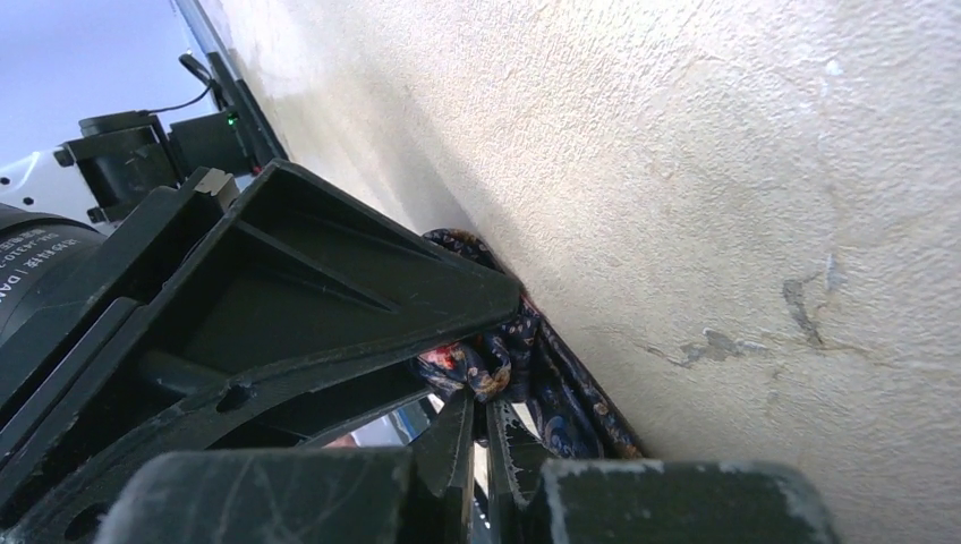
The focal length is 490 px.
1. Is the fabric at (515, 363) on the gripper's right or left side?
right
